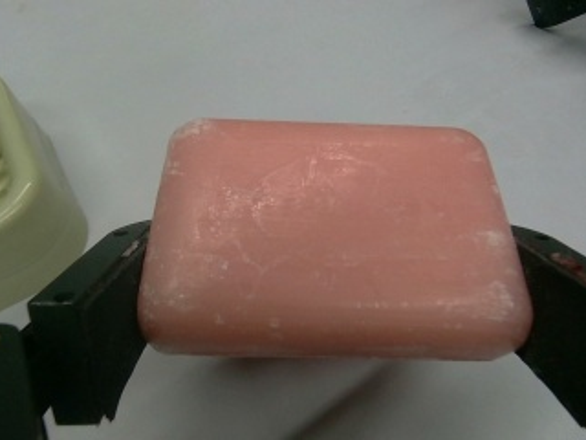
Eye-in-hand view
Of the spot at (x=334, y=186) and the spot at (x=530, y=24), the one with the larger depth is the spot at (x=530, y=24).
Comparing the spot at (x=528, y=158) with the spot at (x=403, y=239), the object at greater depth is the spot at (x=528, y=158).
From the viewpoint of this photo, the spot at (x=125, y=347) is 7.2 cm away.
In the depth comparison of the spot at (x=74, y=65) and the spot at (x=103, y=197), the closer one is the spot at (x=103, y=197).
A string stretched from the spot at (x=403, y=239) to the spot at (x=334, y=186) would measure 1.7 cm.
